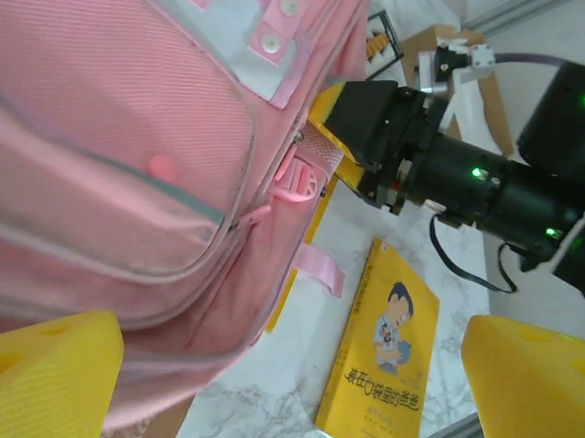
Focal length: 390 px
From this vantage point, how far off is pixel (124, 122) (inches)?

7.7

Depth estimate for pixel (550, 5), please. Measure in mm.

681

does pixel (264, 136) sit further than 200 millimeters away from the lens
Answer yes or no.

Yes

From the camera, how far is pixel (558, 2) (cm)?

67.2

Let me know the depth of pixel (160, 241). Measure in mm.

190

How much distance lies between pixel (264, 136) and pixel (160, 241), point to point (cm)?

10.0

